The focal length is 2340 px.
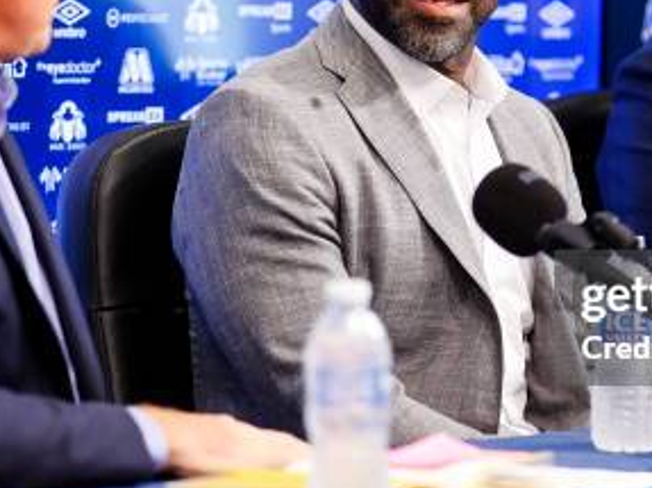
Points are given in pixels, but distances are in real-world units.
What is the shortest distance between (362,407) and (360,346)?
7 centimetres

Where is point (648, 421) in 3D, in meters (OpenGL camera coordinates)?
(0.41, -0.23, -2.99)

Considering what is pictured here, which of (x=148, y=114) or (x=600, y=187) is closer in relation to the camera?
(x=600, y=187)

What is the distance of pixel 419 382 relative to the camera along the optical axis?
370cm

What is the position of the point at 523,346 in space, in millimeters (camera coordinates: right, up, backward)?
(326, -169, -3855)

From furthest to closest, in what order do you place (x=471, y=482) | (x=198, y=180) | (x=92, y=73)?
1. (x=92, y=73)
2. (x=198, y=180)
3. (x=471, y=482)

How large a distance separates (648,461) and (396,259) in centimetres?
86

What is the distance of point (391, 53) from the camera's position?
388 cm

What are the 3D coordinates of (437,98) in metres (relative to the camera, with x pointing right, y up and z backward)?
(0.19, 0.24, -3.89)

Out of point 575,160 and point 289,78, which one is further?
point 575,160

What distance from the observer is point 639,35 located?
7.61 m

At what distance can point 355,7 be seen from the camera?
3.95 metres

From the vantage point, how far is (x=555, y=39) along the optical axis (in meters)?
7.31

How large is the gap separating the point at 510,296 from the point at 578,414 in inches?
9.1

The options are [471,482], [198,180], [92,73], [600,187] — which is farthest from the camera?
[92,73]

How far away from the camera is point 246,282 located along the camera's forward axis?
3.52m

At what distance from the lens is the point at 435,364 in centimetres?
370

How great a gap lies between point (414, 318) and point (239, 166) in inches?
14.6

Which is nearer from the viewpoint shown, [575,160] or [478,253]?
[478,253]

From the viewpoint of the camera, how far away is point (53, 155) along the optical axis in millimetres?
6398

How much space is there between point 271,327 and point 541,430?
1.94 ft

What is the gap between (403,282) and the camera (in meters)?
3.65

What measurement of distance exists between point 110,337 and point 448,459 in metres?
1.10
